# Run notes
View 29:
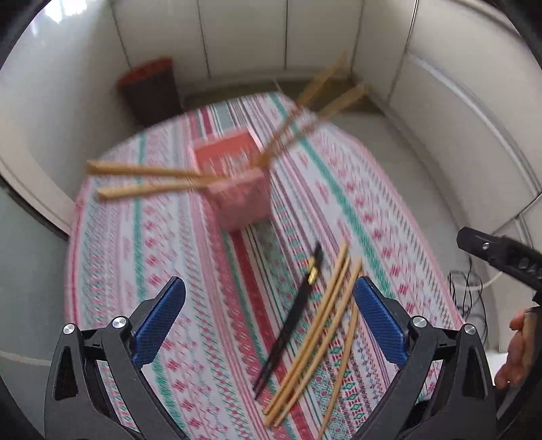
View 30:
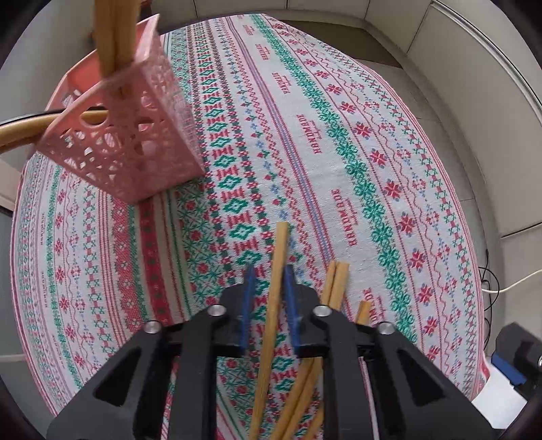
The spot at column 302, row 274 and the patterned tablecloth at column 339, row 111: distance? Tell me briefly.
Looks like 5.6 inches.

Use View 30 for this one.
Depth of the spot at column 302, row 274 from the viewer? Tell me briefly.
5.0 inches from the camera.

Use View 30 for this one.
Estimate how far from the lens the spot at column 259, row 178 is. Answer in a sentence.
It's 5.6 inches away.

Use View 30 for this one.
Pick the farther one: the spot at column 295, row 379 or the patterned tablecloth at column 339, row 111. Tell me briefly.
the patterned tablecloth at column 339, row 111

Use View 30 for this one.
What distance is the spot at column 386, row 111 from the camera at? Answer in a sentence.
I'd estimate 6.5 inches.

